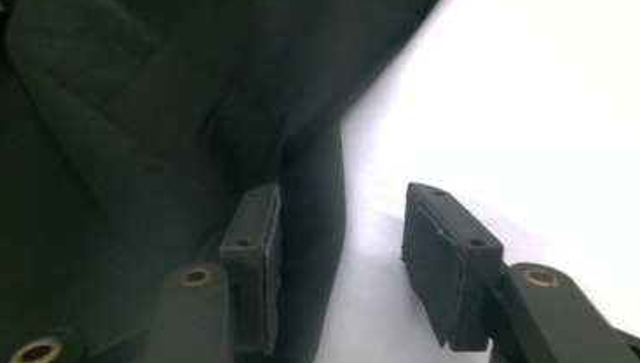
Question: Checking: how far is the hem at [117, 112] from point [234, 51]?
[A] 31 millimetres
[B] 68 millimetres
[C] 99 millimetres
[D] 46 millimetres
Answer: [D]

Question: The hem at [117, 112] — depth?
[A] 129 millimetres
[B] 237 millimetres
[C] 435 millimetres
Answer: [A]

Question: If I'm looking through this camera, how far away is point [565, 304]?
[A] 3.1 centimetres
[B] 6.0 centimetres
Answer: [B]

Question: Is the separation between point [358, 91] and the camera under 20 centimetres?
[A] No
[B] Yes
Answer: [B]

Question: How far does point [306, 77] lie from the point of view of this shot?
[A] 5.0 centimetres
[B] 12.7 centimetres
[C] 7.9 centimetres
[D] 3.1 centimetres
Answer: [B]

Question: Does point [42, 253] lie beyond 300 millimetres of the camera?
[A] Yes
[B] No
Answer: [B]

